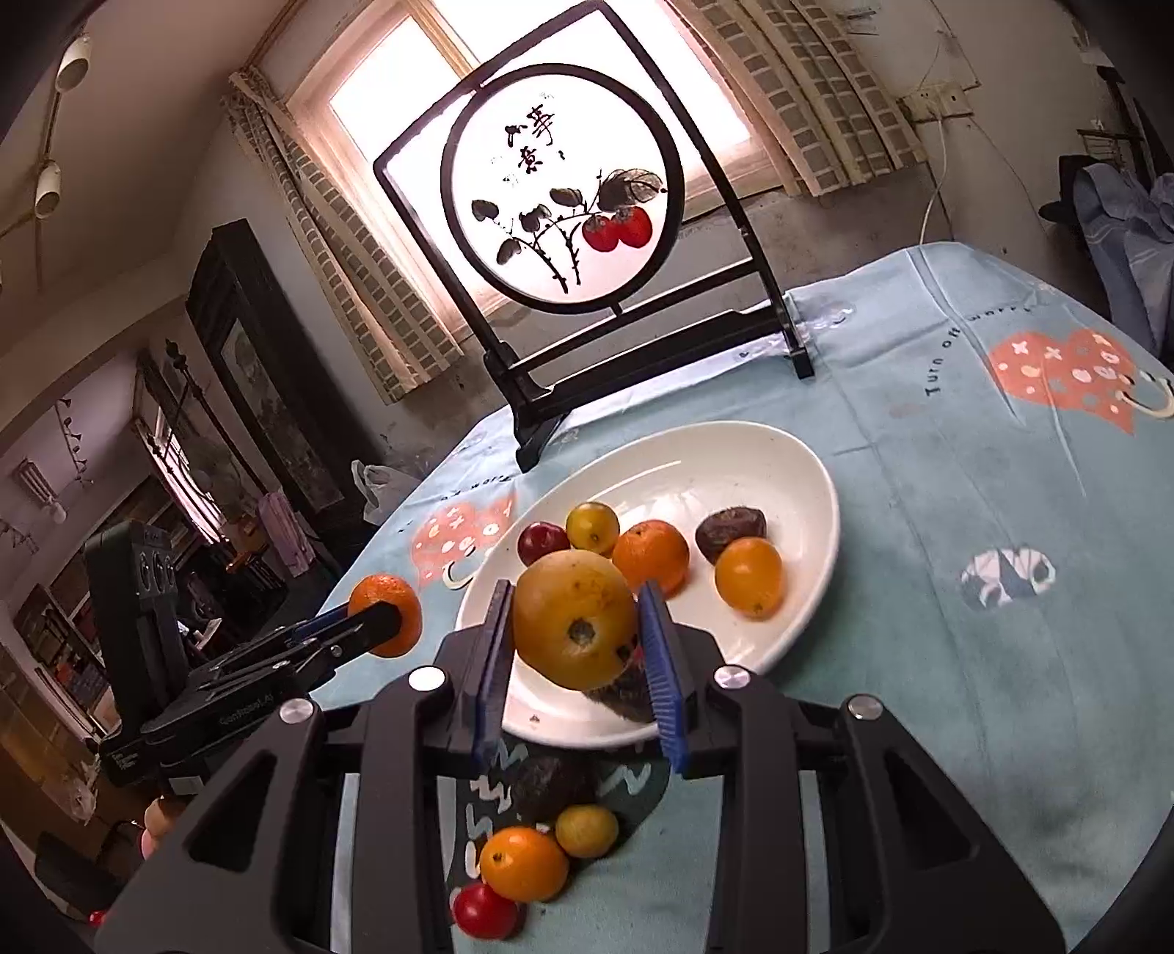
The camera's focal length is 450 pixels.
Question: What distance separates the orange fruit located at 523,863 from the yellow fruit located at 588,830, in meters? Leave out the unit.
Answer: 0.03

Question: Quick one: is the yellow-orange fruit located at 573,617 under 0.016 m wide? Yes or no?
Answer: no

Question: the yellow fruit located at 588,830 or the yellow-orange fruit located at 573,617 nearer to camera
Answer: yellow-orange fruit

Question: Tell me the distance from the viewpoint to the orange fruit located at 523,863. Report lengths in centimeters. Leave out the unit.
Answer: 13

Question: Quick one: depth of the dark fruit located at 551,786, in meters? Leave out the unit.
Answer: 0.16

